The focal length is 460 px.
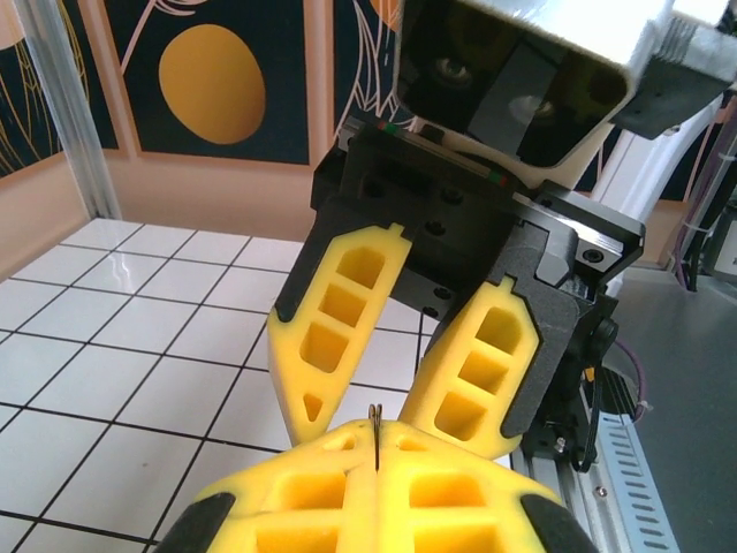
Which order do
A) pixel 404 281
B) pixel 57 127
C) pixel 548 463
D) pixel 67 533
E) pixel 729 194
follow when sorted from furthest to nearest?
pixel 57 127
pixel 729 194
pixel 548 463
pixel 67 533
pixel 404 281

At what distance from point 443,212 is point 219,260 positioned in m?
0.63

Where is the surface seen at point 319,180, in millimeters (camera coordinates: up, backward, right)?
(34, -155, -16)

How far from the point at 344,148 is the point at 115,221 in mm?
800

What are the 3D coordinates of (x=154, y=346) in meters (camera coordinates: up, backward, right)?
(-0.082, -0.553, -0.258)

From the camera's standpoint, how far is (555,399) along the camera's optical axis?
48.3 centimetres

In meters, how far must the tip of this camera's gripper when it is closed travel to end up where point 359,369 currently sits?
0.45

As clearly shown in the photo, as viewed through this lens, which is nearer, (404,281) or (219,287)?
(404,281)

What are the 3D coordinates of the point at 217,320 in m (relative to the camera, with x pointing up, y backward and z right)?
(-0.055, -0.596, -0.196)

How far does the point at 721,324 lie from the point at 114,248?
0.92 meters

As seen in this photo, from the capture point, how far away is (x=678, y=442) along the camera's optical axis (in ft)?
1.52

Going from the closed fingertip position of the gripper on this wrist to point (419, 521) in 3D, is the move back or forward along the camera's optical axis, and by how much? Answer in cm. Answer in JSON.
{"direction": "back", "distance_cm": 3.5}

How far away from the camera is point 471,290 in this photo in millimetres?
134

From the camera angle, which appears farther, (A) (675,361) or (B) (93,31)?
(B) (93,31)

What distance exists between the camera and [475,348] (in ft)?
0.38

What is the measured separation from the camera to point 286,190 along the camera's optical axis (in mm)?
796

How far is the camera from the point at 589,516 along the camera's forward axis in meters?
0.40

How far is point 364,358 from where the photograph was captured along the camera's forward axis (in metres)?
0.55

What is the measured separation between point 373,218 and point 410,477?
0.07m

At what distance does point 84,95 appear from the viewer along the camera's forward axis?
75.9cm

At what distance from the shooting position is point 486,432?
112mm

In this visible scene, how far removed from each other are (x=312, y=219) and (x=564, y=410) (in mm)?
522

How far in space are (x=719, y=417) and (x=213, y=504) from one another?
1.983 ft

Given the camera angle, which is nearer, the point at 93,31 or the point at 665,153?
the point at 665,153

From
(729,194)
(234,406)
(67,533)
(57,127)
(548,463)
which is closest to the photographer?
(67,533)

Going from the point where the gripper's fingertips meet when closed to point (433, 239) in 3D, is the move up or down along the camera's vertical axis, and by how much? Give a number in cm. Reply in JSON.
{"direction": "up", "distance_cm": 4.7}

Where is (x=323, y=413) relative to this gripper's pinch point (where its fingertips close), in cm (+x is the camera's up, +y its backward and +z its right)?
(0.1, -1.7, -1.2)
